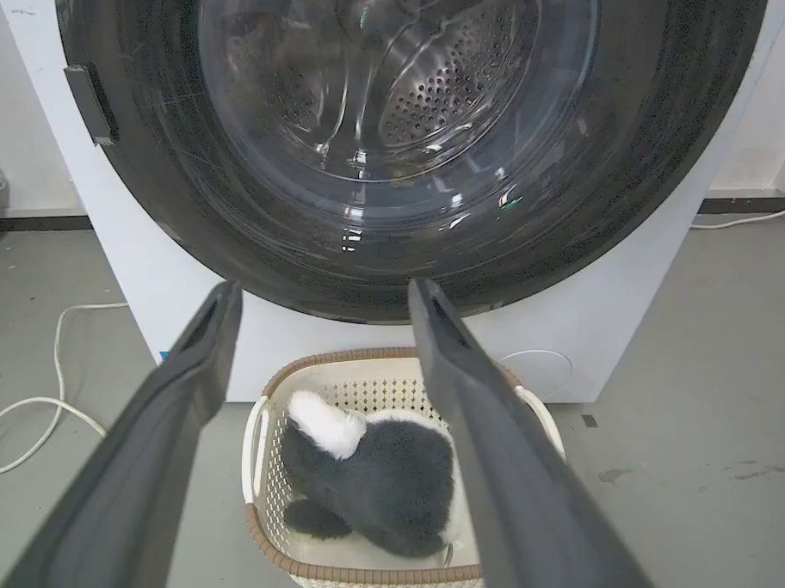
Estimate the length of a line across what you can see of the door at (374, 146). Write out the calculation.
True span ≈ 47.4 cm
Endpoints: (103, 146), (705, 146)
Span in pixels = 705 - 103 = 602 px
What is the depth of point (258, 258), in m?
0.405
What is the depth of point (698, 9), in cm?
26.2
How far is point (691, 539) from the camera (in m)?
0.465
